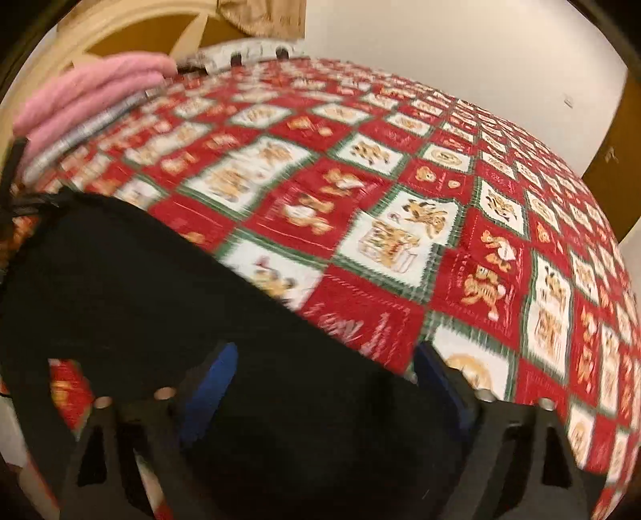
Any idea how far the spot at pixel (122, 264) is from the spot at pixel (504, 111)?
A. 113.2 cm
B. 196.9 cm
B. 196.9 cm
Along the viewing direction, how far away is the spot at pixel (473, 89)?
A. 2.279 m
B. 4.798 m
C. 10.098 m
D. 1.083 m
D. 1.083 m
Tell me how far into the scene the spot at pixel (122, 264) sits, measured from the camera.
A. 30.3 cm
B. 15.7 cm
B. 15.7 cm
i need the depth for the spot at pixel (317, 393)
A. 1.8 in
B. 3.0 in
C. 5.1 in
C. 5.1 in
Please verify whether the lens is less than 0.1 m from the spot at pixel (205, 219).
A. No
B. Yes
A. No
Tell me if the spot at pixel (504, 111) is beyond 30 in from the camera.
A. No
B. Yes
B. Yes
